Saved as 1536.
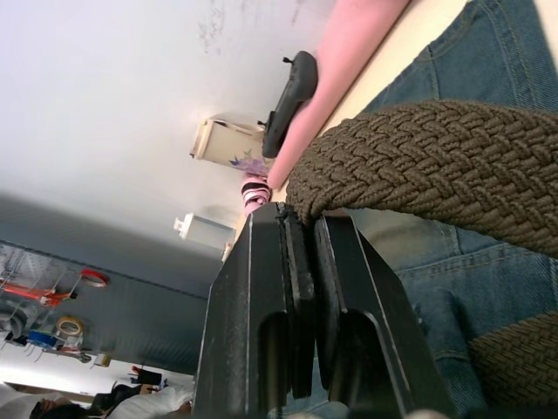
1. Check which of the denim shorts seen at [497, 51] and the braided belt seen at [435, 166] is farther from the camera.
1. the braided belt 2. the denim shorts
2
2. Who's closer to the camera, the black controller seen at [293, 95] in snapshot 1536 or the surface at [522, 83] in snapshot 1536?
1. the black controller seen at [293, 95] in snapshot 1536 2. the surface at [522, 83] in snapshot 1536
2
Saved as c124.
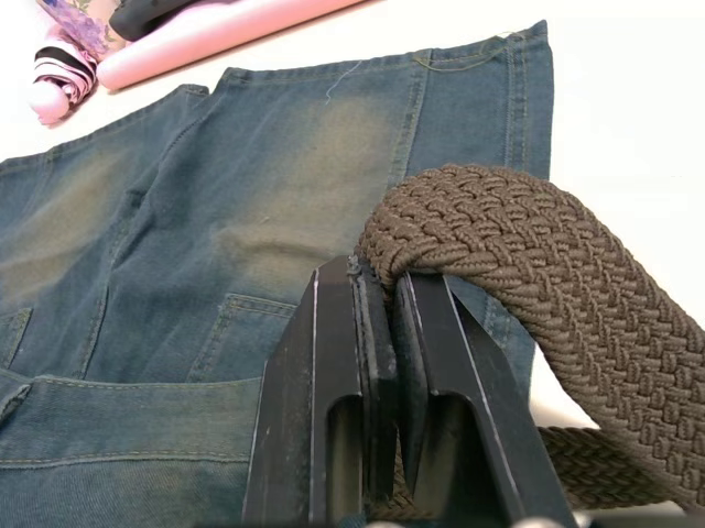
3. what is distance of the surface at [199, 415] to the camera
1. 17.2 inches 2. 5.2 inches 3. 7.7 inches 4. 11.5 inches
3
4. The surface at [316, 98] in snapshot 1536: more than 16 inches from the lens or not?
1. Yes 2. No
1
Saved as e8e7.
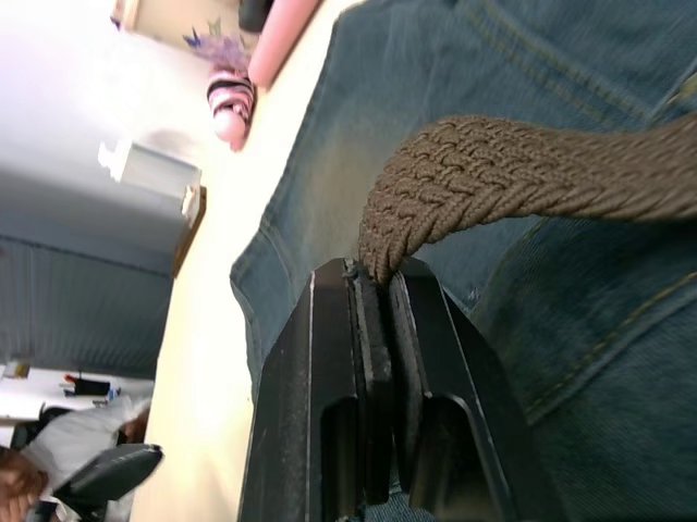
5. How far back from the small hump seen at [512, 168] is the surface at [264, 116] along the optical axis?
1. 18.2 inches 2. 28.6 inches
1
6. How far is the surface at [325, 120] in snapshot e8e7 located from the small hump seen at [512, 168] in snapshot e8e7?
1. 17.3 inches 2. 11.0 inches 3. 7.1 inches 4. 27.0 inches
2
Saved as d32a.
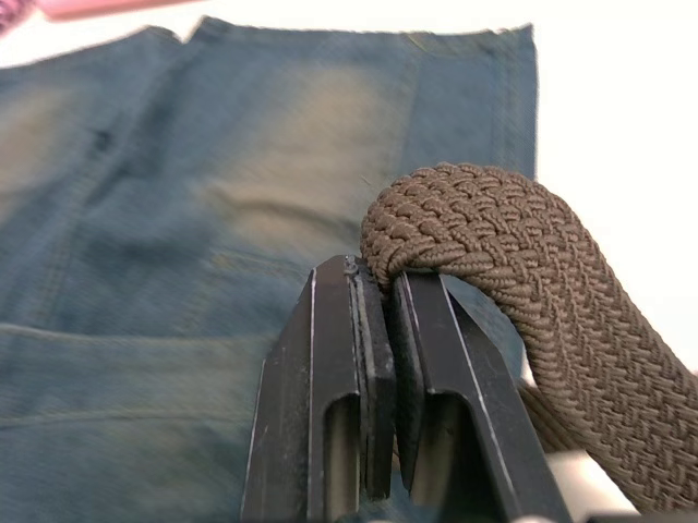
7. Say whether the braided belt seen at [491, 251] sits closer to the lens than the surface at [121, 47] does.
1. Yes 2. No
1
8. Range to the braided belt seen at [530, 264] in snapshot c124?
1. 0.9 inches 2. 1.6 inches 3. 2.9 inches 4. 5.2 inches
3
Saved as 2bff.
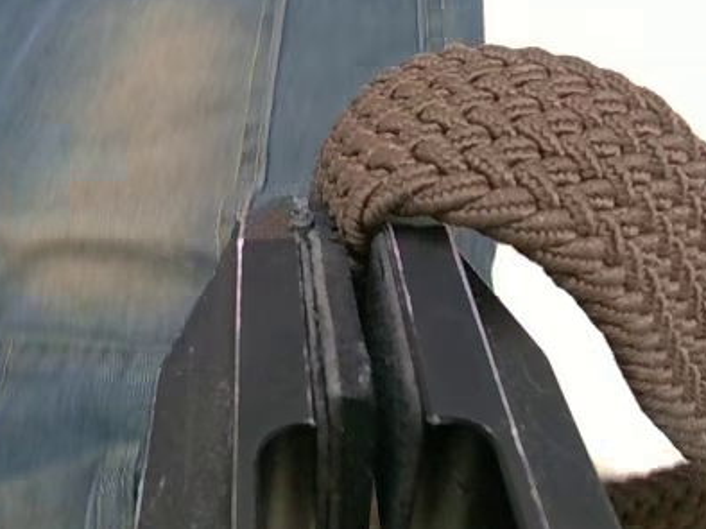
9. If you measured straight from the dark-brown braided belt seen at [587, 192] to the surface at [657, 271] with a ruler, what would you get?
0.5 inches
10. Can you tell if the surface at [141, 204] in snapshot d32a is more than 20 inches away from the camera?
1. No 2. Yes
1
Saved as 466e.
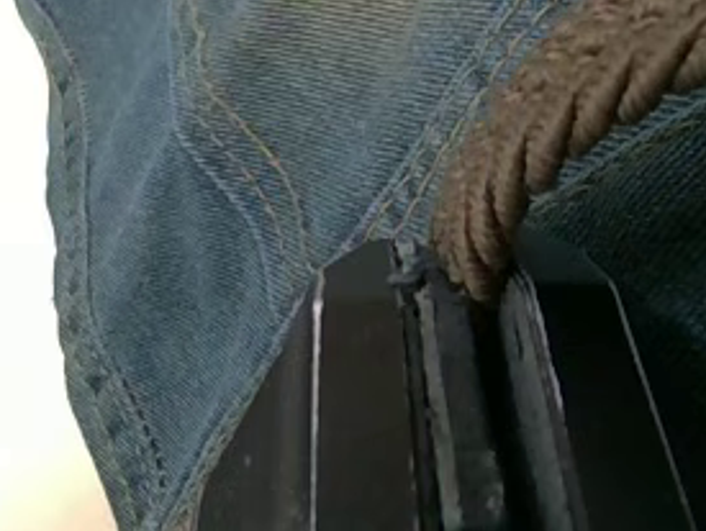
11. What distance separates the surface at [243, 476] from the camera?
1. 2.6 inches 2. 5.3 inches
1
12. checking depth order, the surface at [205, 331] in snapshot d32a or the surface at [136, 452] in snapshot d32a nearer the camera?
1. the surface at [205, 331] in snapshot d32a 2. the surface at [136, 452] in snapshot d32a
2
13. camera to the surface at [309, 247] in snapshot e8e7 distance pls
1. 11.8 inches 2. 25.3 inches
1
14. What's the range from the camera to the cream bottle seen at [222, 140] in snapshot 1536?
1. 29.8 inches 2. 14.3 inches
1
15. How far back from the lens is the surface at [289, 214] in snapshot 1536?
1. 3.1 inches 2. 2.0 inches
1
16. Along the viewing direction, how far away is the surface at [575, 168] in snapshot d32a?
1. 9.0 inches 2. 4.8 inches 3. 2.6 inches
1
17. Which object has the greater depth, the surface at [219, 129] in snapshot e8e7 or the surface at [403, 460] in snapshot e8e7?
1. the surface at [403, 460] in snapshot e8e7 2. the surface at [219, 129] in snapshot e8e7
2
